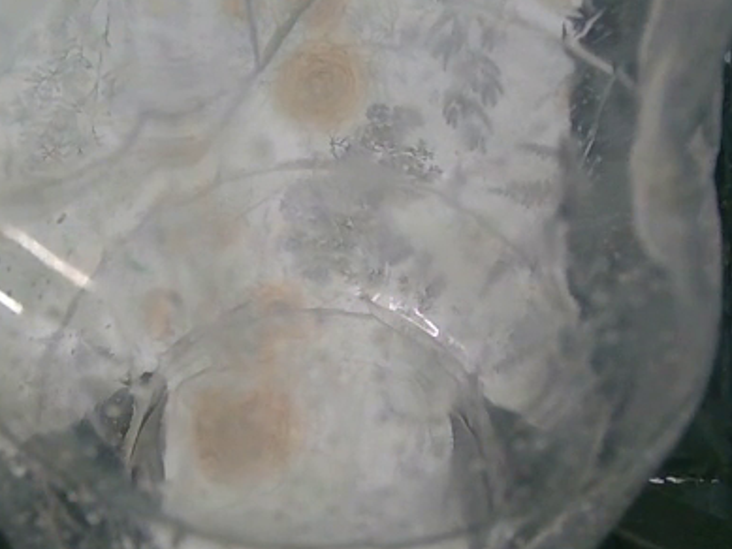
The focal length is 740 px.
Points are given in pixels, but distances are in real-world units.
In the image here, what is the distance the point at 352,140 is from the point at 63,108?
0.405 ft

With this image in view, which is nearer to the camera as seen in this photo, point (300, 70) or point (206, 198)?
point (206, 198)

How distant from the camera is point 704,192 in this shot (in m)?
0.31

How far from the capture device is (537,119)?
1.058ft

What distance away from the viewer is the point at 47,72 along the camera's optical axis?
0.31 m

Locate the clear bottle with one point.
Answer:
(296, 224)

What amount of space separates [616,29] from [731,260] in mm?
115

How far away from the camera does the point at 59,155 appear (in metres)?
0.30

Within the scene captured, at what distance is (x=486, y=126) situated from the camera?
1.048 ft

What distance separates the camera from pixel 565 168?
1.043 ft

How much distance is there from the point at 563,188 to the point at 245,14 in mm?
157

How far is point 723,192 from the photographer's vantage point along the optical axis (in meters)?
0.32

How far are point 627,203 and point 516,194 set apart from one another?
0.155 ft

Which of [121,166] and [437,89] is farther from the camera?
[437,89]

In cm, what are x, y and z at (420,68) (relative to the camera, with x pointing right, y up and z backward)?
(2.3, 8.9, -32.4)

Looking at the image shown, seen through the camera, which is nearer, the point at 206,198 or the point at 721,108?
the point at 206,198

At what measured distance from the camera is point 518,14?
33.5 centimetres

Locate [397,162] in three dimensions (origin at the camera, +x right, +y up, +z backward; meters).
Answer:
(0.013, 0.046, -0.312)
